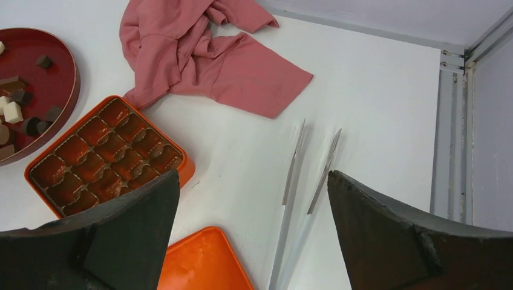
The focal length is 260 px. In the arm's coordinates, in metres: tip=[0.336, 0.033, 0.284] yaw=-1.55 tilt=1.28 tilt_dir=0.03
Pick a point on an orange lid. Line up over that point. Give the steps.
Orange lid: at (202, 266)
Spot straight below the gripper: (259, 225)
Offset right in the image ≈ -0.082 m
Offset up in the image ≈ -0.057 m
Image right, in the arm's axes = (cos(yaw), sin(yaw)) = (cos(-1.55), sin(-1.55)) = (0.021, -1.000)
Image up, in the arm's axes = (-sin(yaw), cos(yaw)) = (1.000, 0.021)
Move = offset right × image right + offset up × image up = -0.082 × (0.021, -1.000) + (-0.057) × (1.000, 0.021) = (-0.059, 0.081) m
Target = tip + move = (0.336, 0.033) + (-0.059, 0.081) = (0.277, 0.114) m
Length of the move = √((-0.059)² + 0.081²) = 0.100 m
Lined up to begin with (within 0.02 m)? 0.100 ≥ 0.02, so no
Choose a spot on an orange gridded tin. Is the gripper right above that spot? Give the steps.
Orange gridded tin: at (112, 152)
Spot straight below the gripper: (259, 225)
Offset right in the image ≈ -0.236 m
Offset up in the image ≈ 0.111 m
Image right, in the arm's axes = (cos(yaw), sin(yaw)) = (cos(-1.55), sin(-1.55)) = (0.021, -1.000)
Image up, in the arm's axes = (-sin(yaw), cos(yaw)) = (1.000, 0.021)
Move = offset right × image right + offset up × image up = -0.236 × (0.021, -1.000) + 0.111 × (1.000, 0.021) = (0.106, 0.238) m
Target = tip + move = (0.336, 0.033) + (0.106, 0.238) = (0.442, 0.271) m
Length of the move = √(0.106² + 0.238²) = 0.261 m
Lined up (within 0.02 m)? 0.261 ≥ 0.02, so no
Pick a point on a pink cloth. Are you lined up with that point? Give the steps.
Pink cloth: at (223, 67)
Spot straight below the gripper: (259, 225)
Offset right in the image ≈ -0.066 m
Offset up in the image ≈ 0.289 m
Image right, in the arm's axes = (cos(yaw), sin(yaw)) = (cos(-1.55), sin(-1.55)) = (0.021, -1.000)
Image up, in the arm's axes = (-sin(yaw), cos(yaw)) = (1.000, 0.021)
Move = offset right × image right + offset up × image up = -0.066 × (0.021, -1.000) + 0.289 × (1.000, 0.021) = (0.288, 0.072) m
Target = tip + move = (0.336, 0.033) + (0.288, 0.072) = (0.624, 0.105) m
Length of the move = √(0.288² + 0.072²) = 0.297 m
Lined up (within 0.02 m)? 0.297 ≥ 0.02, so no
